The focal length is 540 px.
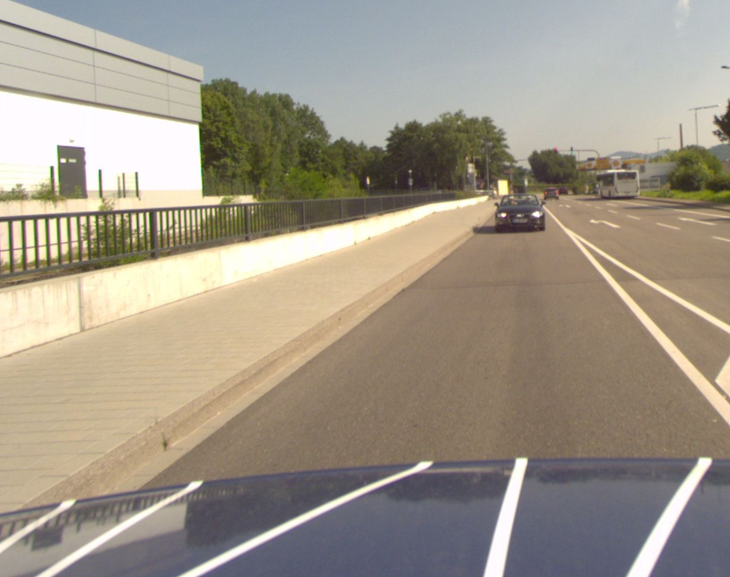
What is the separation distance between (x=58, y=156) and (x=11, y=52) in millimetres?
3844

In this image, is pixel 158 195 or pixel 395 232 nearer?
pixel 395 232

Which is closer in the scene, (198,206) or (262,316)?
(262,316)

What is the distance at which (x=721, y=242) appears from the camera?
42.0 feet

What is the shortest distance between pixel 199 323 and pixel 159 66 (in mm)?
23638

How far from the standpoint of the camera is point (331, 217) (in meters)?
14.5

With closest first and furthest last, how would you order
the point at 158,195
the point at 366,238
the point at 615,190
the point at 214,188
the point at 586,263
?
the point at 586,263, the point at 366,238, the point at 158,195, the point at 214,188, the point at 615,190

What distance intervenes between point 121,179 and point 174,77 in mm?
6029

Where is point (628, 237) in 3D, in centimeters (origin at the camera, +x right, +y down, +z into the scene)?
(816, -142, 1547)

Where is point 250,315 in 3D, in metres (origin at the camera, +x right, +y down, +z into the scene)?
(-1.35, 0.29, 8.07)

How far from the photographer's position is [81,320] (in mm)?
7325

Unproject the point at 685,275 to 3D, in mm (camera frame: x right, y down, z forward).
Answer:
(5670, -113, 8703)

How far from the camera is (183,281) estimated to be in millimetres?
8929

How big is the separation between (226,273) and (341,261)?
366cm

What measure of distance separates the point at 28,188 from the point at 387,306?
18.9 m

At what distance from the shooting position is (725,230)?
15.8 metres

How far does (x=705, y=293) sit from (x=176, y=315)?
754 centimetres

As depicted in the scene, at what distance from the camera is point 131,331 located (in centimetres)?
787

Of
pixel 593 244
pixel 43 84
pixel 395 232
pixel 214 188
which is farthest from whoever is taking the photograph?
pixel 214 188

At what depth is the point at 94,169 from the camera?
2526cm

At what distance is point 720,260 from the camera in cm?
990

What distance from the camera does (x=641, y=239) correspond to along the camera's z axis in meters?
14.8

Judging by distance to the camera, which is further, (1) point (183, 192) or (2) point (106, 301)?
(1) point (183, 192)
